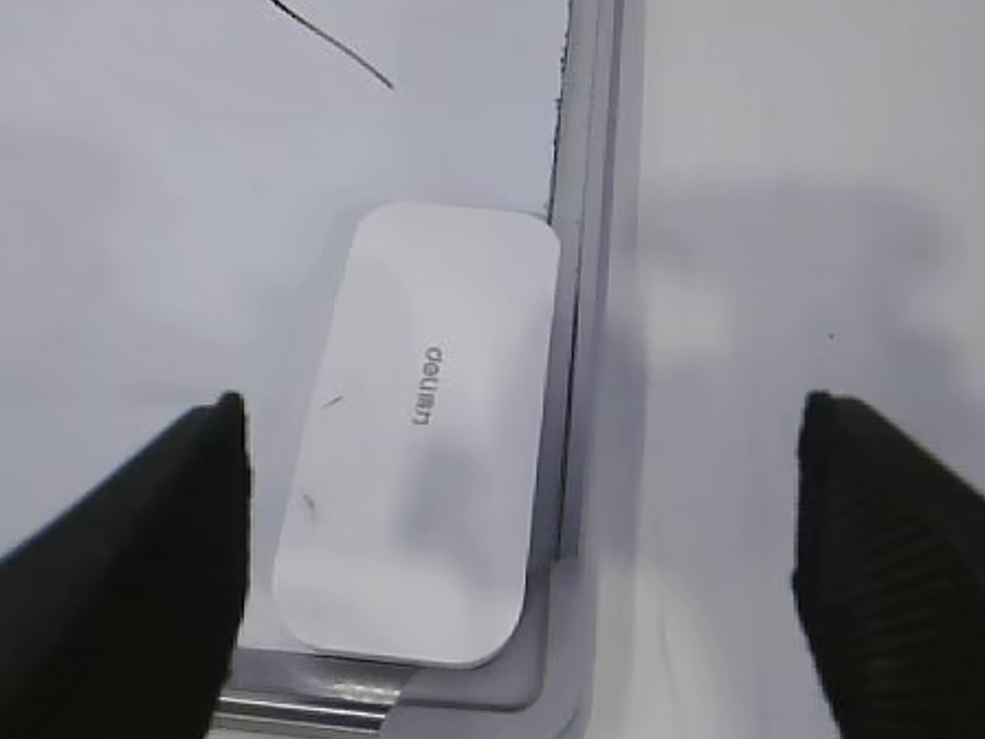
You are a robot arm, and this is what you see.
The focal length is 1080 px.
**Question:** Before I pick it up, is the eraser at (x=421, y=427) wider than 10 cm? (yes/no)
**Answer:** no

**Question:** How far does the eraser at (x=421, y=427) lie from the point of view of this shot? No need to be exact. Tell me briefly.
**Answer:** About 28 cm from the camera.

